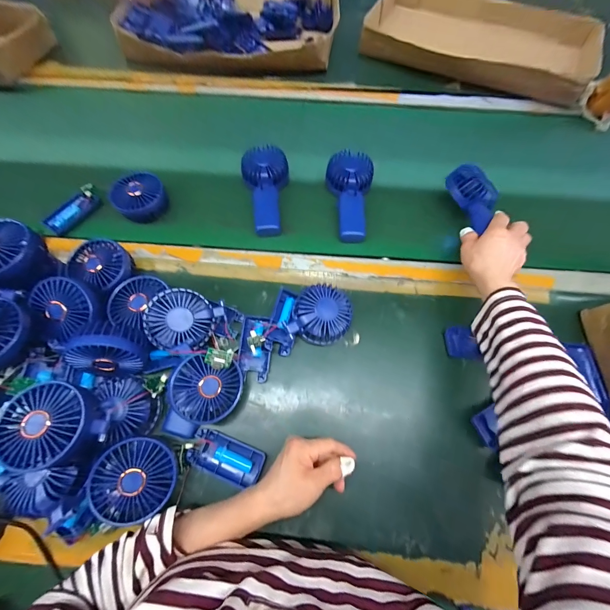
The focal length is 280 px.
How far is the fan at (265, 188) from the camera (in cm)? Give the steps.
Edges: (260, 146), (275, 235)
Actual size ≈ 15.9 cm
Apparent size = √((275 - 260)² + (235 - 146)²) = 90 px
Distance = focal length · actual size / apparent size = 280 · 15.9 / 90 = 49.5 cm
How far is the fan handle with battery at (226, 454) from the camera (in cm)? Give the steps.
Edges: (193, 439), (261, 471)
Actual size ≈ 9.6 cm
Apparent size = √((261 - 193)² + (471 - 439)²) = 75 px
Distance = focal length · actual size / apparent size = 280 · 9.6 / 75 = 35.8 cm
